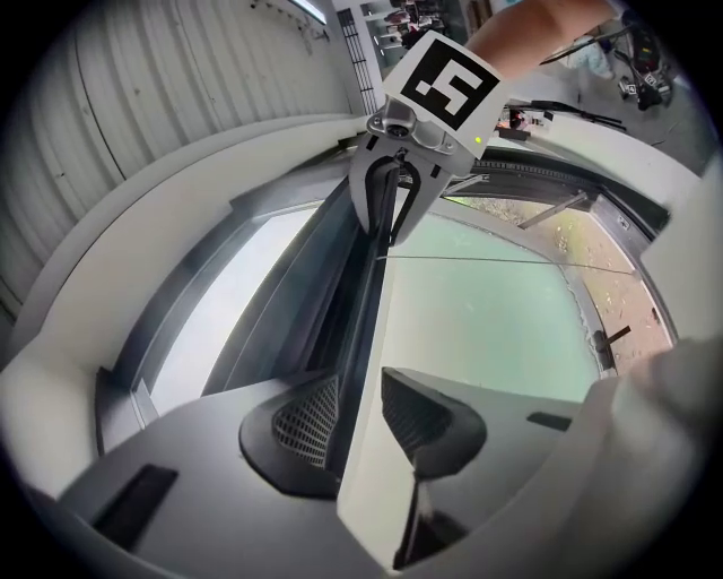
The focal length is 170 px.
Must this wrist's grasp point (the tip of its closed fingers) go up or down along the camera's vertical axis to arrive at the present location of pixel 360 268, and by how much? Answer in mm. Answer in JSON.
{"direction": "up", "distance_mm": 71}

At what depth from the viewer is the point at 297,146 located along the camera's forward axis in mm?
1075

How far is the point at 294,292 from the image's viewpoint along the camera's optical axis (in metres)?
0.140

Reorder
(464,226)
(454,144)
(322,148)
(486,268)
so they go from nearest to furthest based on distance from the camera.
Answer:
1. (454,144)
2. (486,268)
3. (464,226)
4. (322,148)

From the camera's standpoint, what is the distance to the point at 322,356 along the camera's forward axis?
0.400 feet

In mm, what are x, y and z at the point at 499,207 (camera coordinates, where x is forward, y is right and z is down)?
(2141, 2246, -1283)

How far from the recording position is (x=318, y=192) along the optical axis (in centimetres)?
56.9

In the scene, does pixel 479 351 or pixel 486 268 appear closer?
pixel 479 351

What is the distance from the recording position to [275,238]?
0.584 meters

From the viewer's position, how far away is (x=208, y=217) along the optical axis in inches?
23.25

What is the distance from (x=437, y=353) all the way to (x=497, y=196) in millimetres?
534

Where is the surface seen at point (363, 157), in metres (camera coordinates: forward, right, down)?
(0.144, 0.003, -0.128)

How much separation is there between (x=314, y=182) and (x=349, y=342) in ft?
1.999

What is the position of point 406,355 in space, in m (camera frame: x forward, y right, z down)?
(0.232, 0.067, 0.099)

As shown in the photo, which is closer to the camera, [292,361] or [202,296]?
[292,361]

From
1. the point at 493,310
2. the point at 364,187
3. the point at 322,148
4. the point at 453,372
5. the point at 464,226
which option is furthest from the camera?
the point at 322,148

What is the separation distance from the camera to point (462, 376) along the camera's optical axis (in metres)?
0.220

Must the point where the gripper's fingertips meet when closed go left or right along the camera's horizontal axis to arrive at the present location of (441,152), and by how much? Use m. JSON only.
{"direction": "right", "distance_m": 0.064}

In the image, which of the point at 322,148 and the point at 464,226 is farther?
the point at 322,148

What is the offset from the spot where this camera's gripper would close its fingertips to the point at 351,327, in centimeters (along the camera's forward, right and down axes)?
(2.1, -1.4, -2.2)

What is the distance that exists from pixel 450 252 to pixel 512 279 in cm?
19.2

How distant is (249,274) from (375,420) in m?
0.544

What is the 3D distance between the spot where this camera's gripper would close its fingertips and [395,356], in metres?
0.135

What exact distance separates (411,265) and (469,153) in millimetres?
241

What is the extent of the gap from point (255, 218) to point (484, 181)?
3.063ft

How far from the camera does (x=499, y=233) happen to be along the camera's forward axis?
47.2 cm

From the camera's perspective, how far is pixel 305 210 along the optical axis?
0.645m
